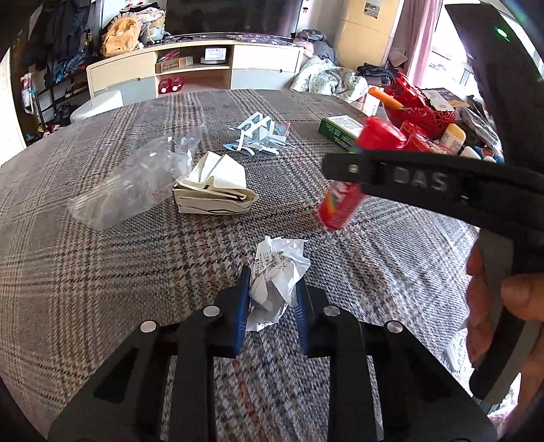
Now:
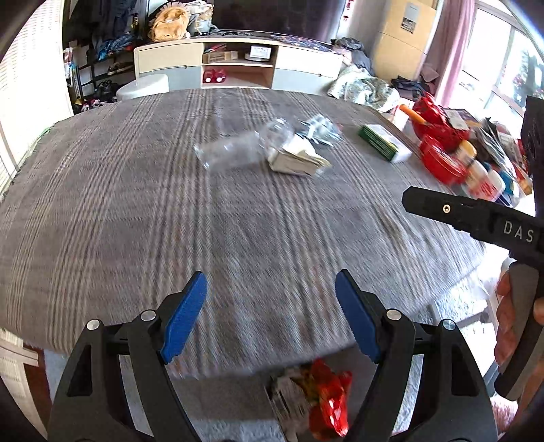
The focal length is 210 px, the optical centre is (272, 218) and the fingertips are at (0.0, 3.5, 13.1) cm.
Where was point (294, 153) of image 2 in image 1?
[197, 185]
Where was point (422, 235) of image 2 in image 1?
[416, 272]
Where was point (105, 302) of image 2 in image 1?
out of view
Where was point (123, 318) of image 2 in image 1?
out of view
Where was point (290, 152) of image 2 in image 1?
[188, 186]
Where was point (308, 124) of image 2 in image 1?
[239, 129]
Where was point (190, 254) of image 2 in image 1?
[82, 351]
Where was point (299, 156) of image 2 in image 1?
[203, 191]
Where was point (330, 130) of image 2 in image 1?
[273, 132]
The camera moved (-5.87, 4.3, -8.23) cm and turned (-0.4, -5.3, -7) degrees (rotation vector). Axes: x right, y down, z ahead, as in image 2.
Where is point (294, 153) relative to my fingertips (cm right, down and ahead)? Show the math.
In image 1: (197, 185)
Lens distortion: small
Corrected for the turn = (197, 185) rotated by (0.4, 5.3, 7) degrees = (223, 177)
Parallax in x = 223 - 294 = -71 px
Pixels from centre = 223 - 272 = -49 px
Depth = (focal length · move right - pixels from centre · move ahead) / parallax = (210 · (-5.87) - (-49) · (-8.23)) / (-71) = (-1232.7 - 403.27) / (-71) = -1635.97 / (-71) = 23.0 cm
Right of the camera ≈ 2.5 cm
Down from the camera ≈ -7.5 cm
From the fingertips = (right, down, depth) - fingertips = (2.5, -7.5, 23.0) - (0.0, 3.5, 13.1) = (2.5, -11.0, 9.9) cm
Between the fingers? no
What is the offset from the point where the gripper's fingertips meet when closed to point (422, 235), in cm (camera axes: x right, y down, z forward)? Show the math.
In image 1: (416, 272)
Lens distortion: too large to triangulate
Depth ≈ 22.6 cm
Right of the camera ≈ 19.9 cm
Down from the camera ≈ 2.2 cm
From the fingertips = (right, down, depth) - fingertips = (19.9, 2.2, 22.6) - (0.0, 3.5, 13.1) = (19.9, -1.3, 9.5) cm
Between the fingers? no
